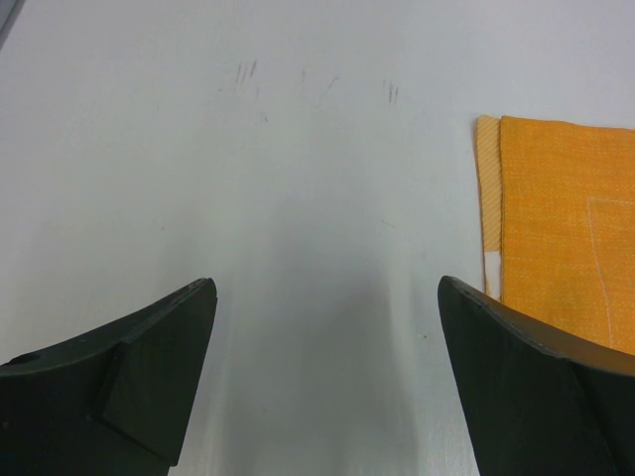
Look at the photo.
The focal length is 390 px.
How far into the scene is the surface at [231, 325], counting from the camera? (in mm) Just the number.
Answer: 180
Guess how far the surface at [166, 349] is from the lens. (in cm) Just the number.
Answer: 10.6
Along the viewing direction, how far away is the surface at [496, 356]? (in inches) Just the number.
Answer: 3.9
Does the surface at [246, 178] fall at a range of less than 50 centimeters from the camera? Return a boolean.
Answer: True
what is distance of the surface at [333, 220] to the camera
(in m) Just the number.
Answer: 0.202
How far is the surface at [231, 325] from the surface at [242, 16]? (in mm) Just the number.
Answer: 208
